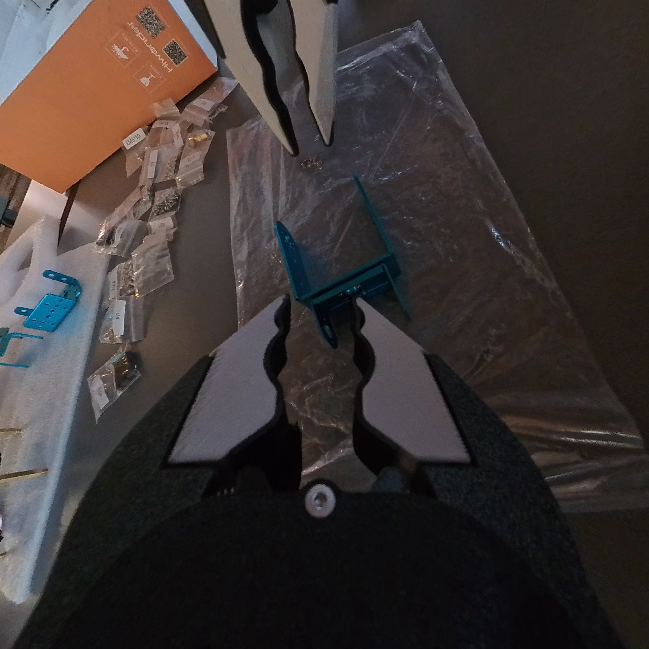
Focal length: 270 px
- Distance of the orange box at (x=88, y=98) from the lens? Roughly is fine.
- ~0.29 m
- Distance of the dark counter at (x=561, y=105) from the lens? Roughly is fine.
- ~0.14 m
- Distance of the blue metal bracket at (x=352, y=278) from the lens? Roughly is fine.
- ~0.14 m
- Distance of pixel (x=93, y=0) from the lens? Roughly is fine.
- ~0.23 m
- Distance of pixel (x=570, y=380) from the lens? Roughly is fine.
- ~0.11 m
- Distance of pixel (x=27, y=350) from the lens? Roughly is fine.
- ~0.30 m
